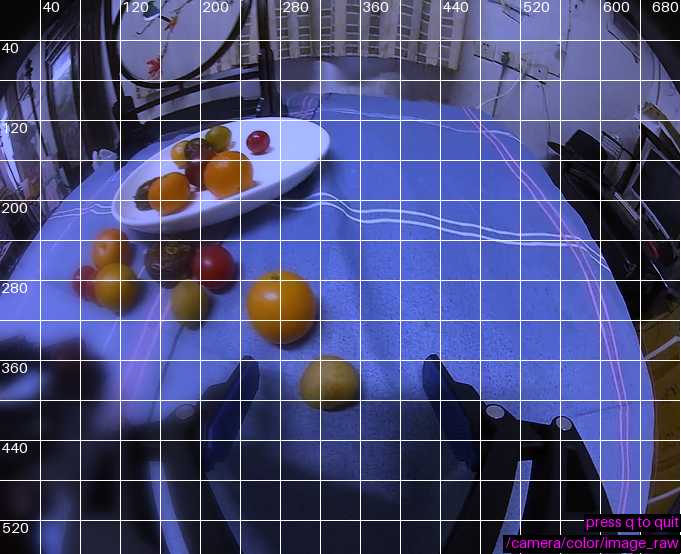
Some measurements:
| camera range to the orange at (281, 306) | 121 millimetres |
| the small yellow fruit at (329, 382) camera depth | 111 millimetres |
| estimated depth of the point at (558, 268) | 167 millimetres |
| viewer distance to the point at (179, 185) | 196 millimetres |
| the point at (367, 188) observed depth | 236 millimetres |
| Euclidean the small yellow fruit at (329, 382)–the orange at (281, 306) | 42 millimetres |
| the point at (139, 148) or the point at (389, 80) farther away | the point at (389, 80) |
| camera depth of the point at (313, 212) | 210 millimetres |
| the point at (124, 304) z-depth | 145 millimetres |
